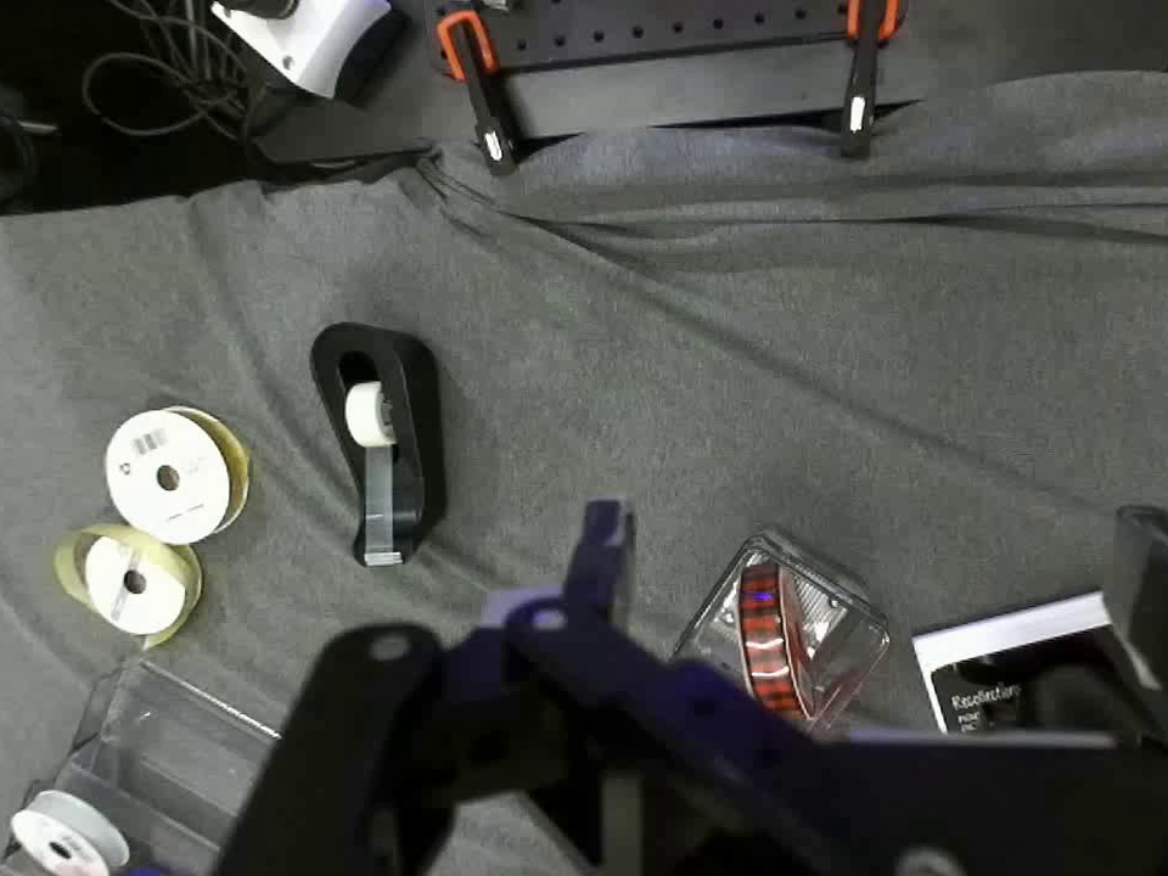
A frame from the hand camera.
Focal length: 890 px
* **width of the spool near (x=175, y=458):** 0.109 meters.
